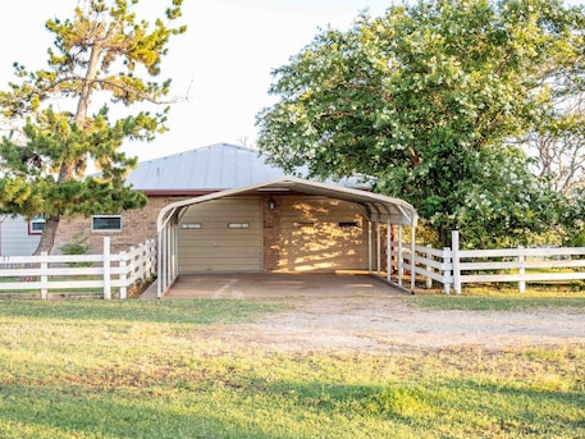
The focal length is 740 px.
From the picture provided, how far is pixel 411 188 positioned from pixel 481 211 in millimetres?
2064

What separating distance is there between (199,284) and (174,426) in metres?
11.7

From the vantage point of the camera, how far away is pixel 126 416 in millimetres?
5389

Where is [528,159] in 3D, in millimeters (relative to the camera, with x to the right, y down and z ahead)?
(4894, -1251, 15610)

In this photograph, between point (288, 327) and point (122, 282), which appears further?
point (122, 282)

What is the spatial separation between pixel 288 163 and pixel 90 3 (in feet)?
19.4

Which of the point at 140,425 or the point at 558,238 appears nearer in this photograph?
the point at 140,425

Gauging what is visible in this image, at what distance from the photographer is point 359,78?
52.5ft

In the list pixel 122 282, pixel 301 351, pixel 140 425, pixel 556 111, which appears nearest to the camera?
pixel 140 425

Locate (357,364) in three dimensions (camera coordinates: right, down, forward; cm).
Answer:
(65, 143, 738)

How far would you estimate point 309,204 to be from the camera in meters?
20.9

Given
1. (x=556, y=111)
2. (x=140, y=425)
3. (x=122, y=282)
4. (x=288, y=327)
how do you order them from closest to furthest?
(x=140, y=425) < (x=288, y=327) < (x=122, y=282) < (x=556, y=111)

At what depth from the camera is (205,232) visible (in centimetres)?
2085

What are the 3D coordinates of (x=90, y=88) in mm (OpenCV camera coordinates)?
(-4785, -3089, 17408)

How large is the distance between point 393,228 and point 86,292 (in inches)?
400

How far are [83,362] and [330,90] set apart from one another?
10171mm

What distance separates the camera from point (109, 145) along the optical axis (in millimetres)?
14433

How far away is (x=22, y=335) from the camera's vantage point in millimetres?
9081

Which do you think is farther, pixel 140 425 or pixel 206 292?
pixel 206 292

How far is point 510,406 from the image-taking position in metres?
5.71

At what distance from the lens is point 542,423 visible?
5318 millimetres

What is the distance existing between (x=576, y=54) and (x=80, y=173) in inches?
444

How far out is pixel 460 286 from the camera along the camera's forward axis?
47.4 ft
